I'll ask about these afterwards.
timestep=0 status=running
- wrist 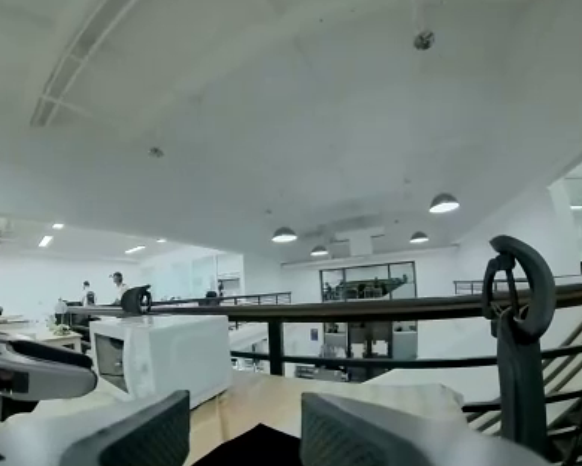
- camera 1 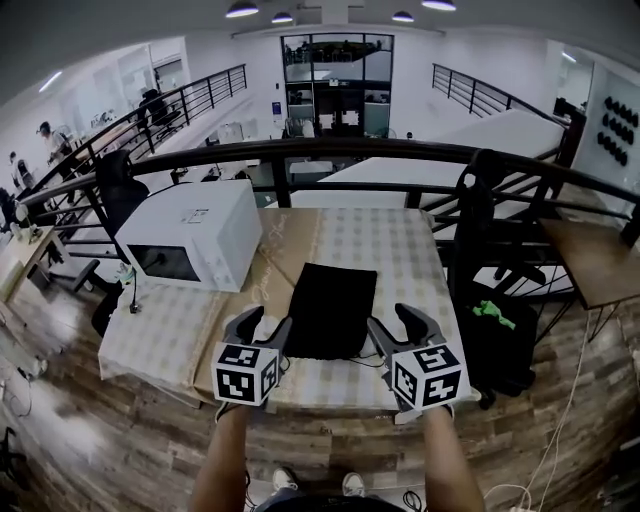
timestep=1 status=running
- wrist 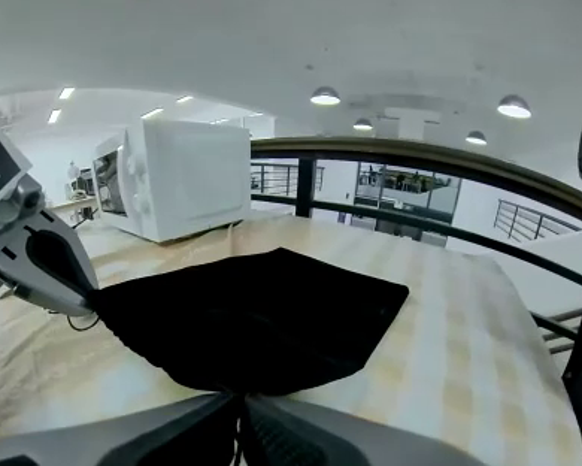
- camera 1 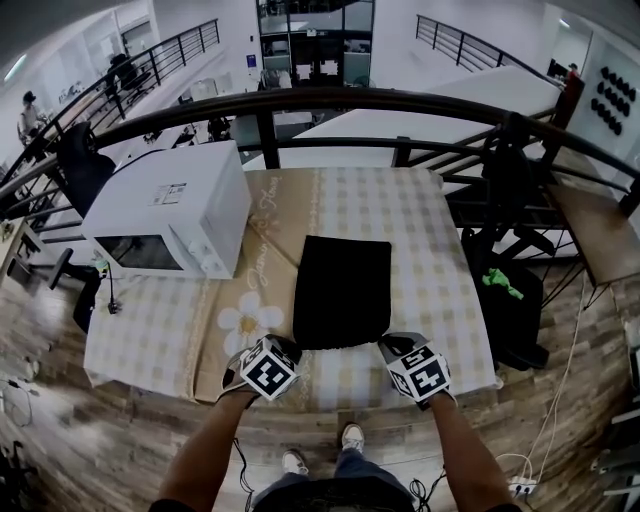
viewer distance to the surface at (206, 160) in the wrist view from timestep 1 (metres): 0.48
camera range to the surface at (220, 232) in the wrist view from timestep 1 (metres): 0.53
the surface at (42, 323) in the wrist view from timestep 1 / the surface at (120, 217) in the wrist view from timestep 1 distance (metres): 0.40
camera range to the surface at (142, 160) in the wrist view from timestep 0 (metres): 2.71
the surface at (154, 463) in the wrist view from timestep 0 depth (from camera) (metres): 0.05
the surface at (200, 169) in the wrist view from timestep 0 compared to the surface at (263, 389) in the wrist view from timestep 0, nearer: surface at (263, 389) in the wrist view from timestep 0
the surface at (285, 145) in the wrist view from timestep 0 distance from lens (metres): 3.50
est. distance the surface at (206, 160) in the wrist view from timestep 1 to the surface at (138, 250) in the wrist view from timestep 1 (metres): 0.24
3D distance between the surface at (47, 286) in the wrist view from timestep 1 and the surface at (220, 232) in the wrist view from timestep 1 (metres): 0.42
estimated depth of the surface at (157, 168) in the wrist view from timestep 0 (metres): 2.92
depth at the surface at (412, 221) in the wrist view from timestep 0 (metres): 5.89
